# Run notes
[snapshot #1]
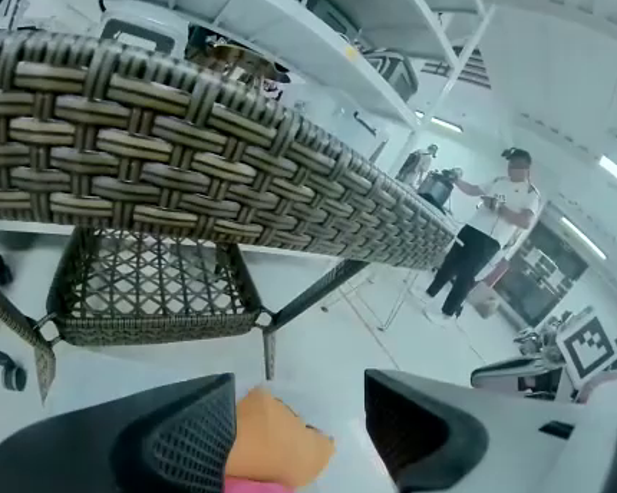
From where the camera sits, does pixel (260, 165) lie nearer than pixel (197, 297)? yes
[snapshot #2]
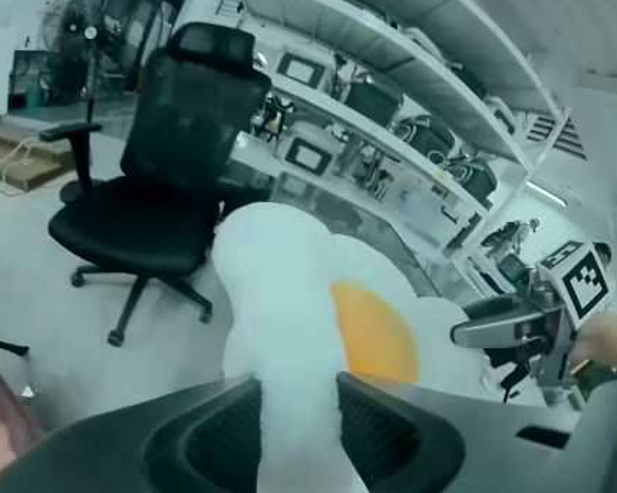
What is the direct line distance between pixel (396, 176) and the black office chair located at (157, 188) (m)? roughly 1.524 meters
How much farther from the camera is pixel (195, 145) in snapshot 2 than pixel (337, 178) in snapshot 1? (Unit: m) 0.630 meters
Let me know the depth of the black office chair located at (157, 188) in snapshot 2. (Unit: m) roughly 0.741 meters
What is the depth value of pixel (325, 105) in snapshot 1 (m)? roughly 0.949 meters
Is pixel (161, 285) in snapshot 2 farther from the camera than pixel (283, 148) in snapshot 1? yes
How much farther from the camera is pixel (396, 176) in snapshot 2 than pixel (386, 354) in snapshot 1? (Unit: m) 0.527 meters
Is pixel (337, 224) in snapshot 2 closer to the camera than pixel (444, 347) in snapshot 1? yes
